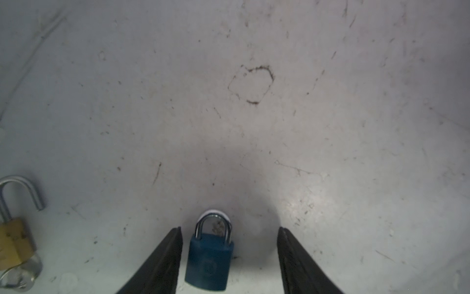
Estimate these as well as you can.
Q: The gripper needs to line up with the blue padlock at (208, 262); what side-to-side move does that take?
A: 1.1 cm left.
